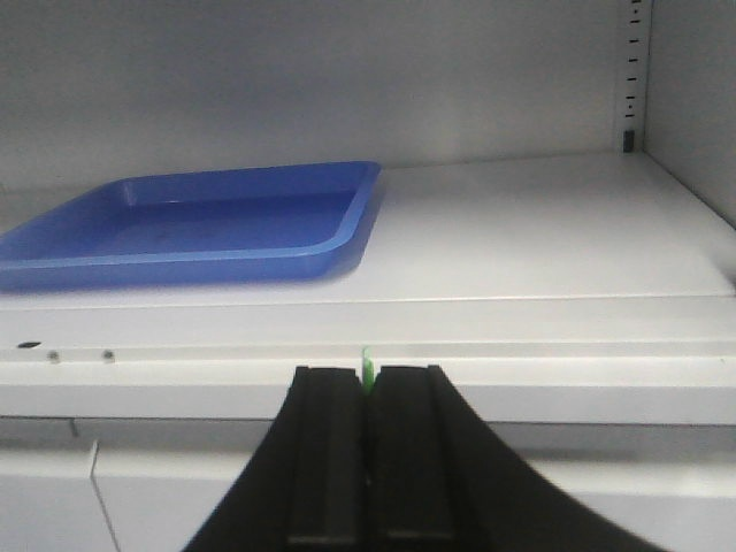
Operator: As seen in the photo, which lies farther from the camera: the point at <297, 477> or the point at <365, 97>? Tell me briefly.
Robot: Probably the point at <365, 97>.
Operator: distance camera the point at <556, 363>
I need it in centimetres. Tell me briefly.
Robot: Estimated at 30.0 cm.
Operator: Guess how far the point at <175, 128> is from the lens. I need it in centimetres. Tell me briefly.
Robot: The point at <175, 128> sits about 73.3 cm away.
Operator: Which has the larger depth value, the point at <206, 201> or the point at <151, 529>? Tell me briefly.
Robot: The point at <206, 201>, it's more distant.
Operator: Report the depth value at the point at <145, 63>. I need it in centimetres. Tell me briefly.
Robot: That's 70.8 cm.
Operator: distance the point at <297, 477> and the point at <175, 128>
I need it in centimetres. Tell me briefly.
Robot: roughly 72.1 cm
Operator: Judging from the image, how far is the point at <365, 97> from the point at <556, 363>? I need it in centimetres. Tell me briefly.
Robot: Straight line: 46.3 cm.
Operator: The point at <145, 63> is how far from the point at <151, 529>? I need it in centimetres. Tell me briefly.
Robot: Close to 55.3 cm.
